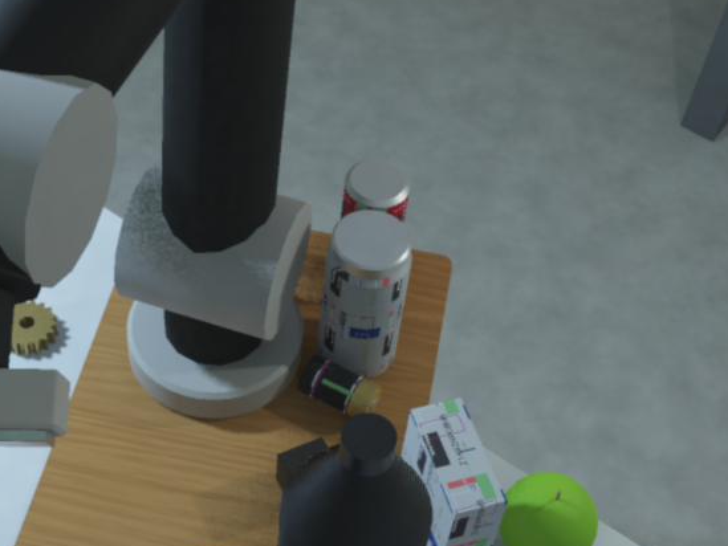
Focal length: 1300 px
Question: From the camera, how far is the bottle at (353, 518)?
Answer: It's about 703 mm away.

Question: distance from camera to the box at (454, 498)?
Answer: That's 836 mm.

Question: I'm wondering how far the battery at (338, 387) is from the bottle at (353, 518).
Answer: The distance is about 342 mm.

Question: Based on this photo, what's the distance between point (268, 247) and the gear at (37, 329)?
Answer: Best guess: 251 mm.

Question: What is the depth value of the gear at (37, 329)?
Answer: The gear at (37, 329) sits about 1073 mm away.

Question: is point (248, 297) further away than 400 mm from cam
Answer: yes

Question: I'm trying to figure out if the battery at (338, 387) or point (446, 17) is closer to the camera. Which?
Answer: The battery at (338, 387) sits closer.

